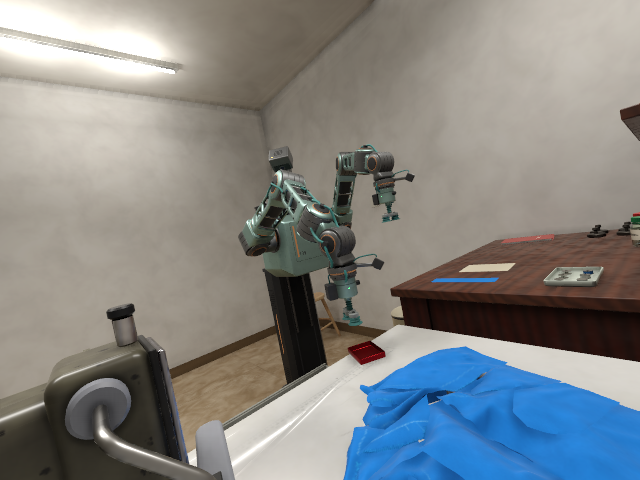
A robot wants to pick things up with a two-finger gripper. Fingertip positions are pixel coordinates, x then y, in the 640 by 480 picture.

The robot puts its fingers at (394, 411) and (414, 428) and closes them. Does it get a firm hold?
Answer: No

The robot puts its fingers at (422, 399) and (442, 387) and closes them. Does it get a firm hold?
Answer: No

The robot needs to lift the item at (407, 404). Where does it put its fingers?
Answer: [[404, 398], [421, 412]]

